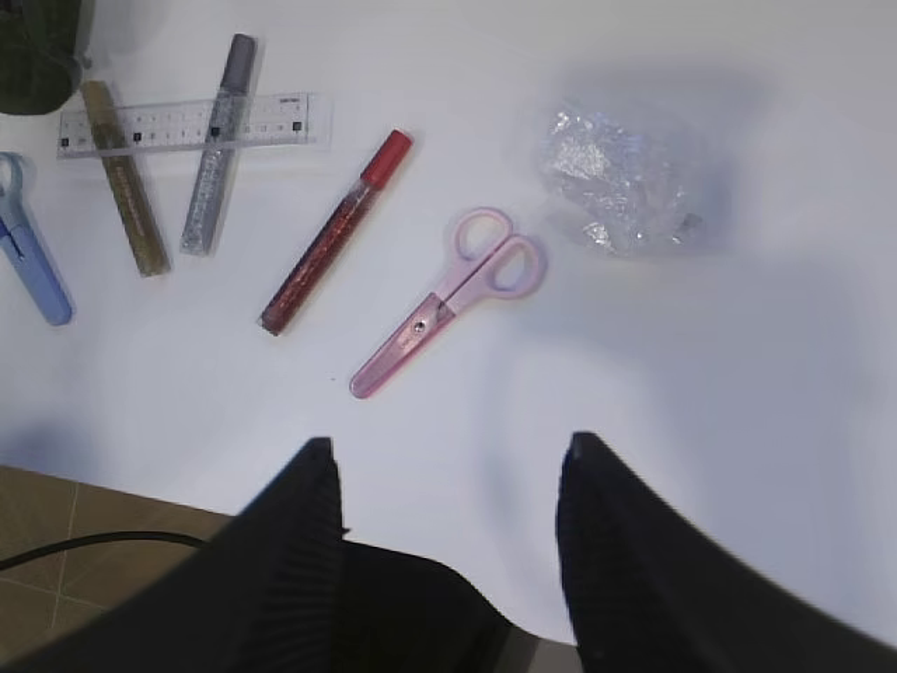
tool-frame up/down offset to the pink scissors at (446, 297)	Down: 7.0 cm
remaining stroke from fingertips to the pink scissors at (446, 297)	23.0 cm
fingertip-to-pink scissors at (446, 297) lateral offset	Right: 0.5 cm
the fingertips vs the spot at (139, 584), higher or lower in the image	Higher
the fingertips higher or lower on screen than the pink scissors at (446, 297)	Lower
